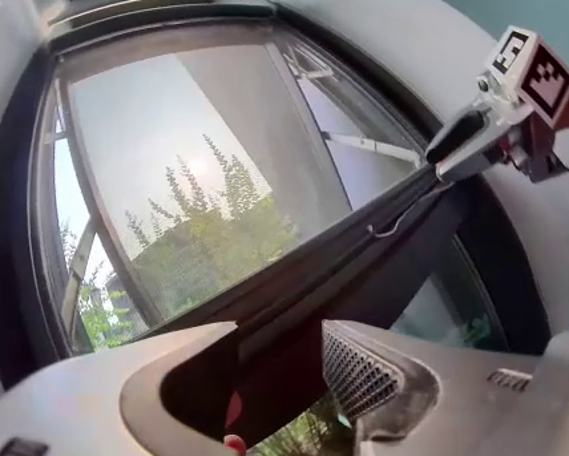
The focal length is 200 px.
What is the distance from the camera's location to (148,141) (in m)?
0.429

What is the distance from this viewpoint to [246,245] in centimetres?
55.3

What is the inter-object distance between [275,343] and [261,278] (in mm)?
58

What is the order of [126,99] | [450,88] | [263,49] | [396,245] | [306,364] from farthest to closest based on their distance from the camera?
[263,49] > [126,99] > [450,88] > [396,245] > [306,364]

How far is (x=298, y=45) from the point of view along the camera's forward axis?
506 mm

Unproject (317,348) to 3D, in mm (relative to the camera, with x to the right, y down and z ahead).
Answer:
(30, 112, 170)

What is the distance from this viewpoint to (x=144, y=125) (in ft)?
1.384

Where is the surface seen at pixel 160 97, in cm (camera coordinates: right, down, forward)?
(-33.7, -35.1, 43.8)

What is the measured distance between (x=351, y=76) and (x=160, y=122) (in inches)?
20.20

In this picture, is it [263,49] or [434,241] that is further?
[263,49]

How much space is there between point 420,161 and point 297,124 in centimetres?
41.9

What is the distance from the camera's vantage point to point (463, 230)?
1.347 ft

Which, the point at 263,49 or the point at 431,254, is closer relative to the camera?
the point at 431,254

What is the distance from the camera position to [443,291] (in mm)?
491

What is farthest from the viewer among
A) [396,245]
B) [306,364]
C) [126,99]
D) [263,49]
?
[263,49]

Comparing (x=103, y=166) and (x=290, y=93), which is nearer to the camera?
(x=103, y=166)

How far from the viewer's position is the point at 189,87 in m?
0.475

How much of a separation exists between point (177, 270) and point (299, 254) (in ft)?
1.299

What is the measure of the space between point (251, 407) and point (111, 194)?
0.509 m

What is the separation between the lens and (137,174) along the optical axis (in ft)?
1.375

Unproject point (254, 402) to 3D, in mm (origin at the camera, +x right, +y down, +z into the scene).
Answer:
(-25, 146, 139)

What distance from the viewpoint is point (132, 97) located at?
401mm

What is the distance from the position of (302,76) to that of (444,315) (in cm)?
90.1
